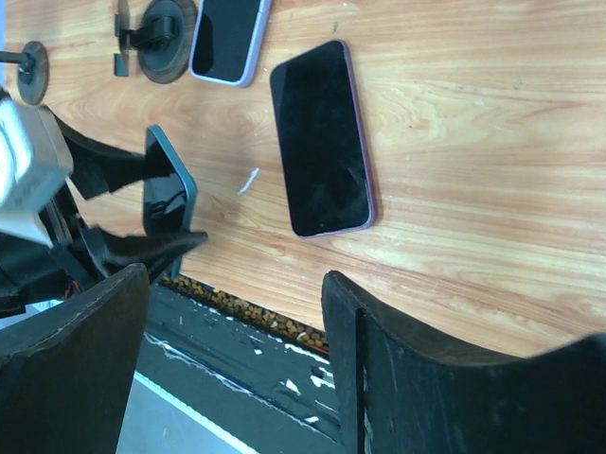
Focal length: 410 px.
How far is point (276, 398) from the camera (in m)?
0.369
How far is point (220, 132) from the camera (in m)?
0.392
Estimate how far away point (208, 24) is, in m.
0.378
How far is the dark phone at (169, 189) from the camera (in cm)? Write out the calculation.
Physical size ≈ 6.8 cm
Opposite edges: (169, 142), (169, 233)
Size in pixels = 233 - 142 = 91 px
Distance = focal length · physical size / size in pixels = 410 · 6.8 / 91 = 30.6 cm
